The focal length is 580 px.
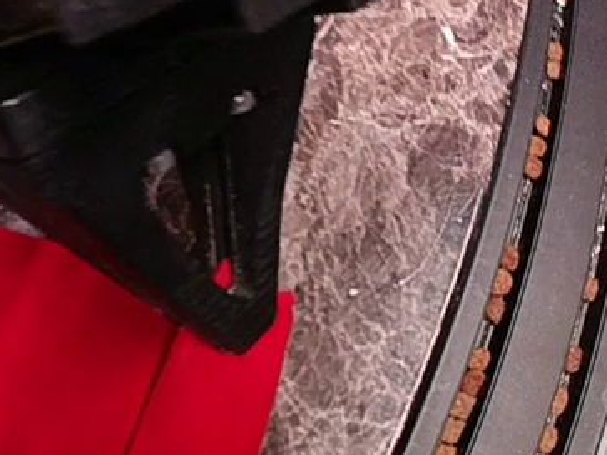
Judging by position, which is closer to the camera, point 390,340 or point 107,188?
point 107,188

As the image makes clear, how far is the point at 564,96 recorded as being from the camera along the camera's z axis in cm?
19.1

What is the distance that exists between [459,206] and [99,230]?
11.9 centimetres

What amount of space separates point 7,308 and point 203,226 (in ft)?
0.228

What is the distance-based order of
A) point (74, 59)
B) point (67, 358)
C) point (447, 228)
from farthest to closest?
point (447, 228), point (67, 358), point (74, 59)

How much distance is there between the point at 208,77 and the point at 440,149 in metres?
0.106

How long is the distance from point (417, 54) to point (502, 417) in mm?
122

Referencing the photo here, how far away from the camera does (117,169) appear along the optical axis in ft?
0.277

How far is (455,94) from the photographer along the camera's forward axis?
0.188m

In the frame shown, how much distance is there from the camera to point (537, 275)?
6.58 inches

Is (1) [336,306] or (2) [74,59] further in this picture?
(1) [336,306]

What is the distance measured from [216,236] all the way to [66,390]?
6.4cm

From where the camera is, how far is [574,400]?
0.158 m

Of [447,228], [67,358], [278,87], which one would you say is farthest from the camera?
[447,228]

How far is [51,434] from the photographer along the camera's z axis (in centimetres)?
14.1

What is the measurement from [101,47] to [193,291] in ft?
0.179

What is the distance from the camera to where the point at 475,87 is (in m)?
0.190

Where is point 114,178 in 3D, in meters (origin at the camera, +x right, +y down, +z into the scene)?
(-0.029, -0.008, 0.084)

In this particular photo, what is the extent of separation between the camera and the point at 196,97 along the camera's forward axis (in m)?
0.093

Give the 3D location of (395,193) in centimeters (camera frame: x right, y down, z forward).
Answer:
(2.8, -1.0, 17.5)

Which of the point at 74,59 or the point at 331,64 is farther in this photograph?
the point at 331,64

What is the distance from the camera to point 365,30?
0.644 feet

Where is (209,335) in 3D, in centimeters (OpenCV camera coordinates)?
(-2.1, 2.4, 12.6)
